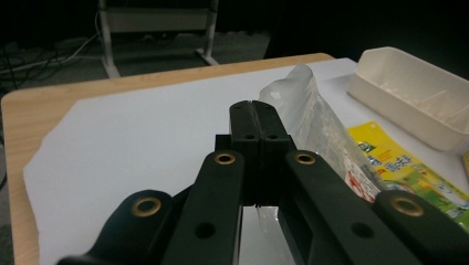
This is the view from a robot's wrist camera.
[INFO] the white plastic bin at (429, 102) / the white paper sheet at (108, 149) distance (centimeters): 57.8
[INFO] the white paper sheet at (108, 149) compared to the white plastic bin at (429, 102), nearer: white paper sheet
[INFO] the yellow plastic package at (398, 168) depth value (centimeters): 35.1
